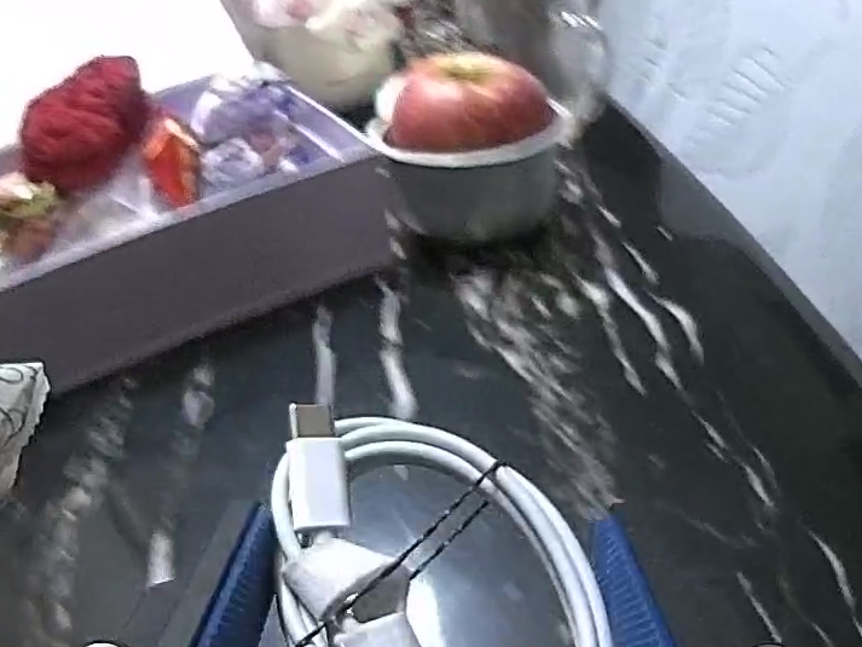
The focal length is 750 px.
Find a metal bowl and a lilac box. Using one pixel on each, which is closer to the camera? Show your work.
Metal bowl: at (489, 195), depth ≈ 33.0 cm
Lilac box: at (99, 308), depth ≈ 29.8 cm
Compare the depths: 29.8 < 33.0
Closer to the camera: lilac box
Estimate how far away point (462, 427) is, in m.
0.263
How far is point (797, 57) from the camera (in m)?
0.444
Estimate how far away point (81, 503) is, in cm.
24.8
